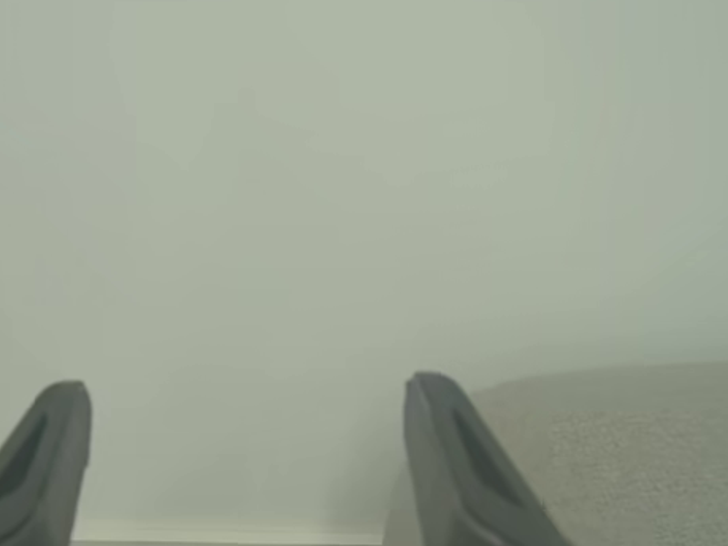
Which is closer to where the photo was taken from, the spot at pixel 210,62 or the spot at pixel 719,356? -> The spot at pixel 210,62, it seems.
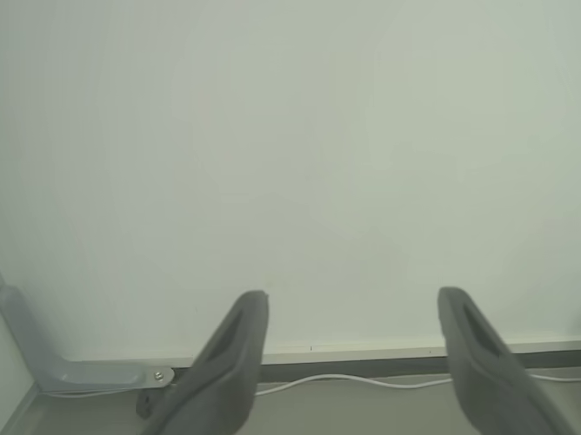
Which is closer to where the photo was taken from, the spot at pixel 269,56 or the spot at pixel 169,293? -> The spot at pixel 269,56, it seems.
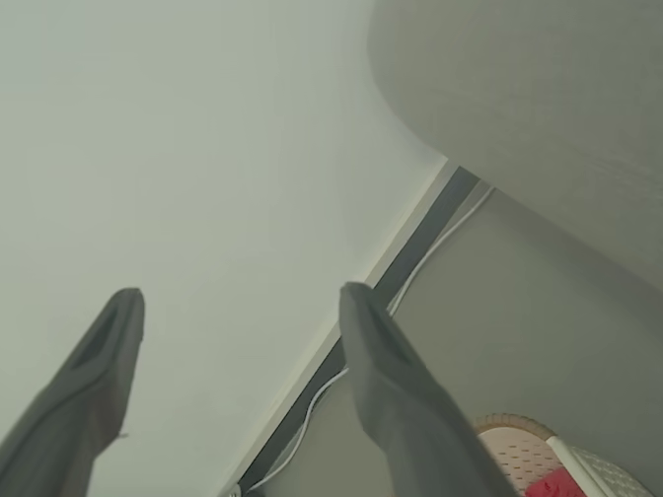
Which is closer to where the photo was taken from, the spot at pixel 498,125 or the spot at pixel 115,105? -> The spot at pixel 498,125, it seems.
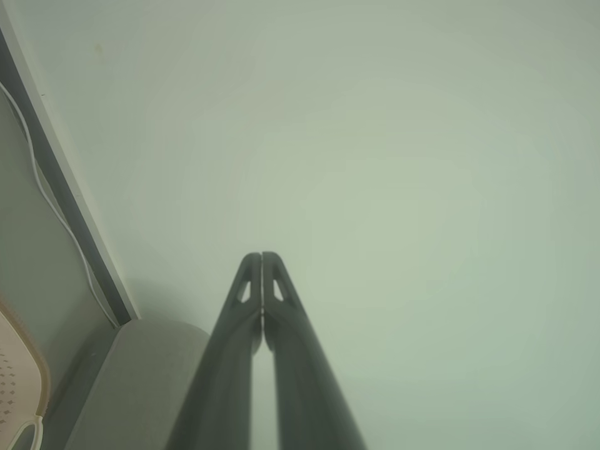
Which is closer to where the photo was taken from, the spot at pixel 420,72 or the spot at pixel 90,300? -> The spot at pixel 420,72, it seems.
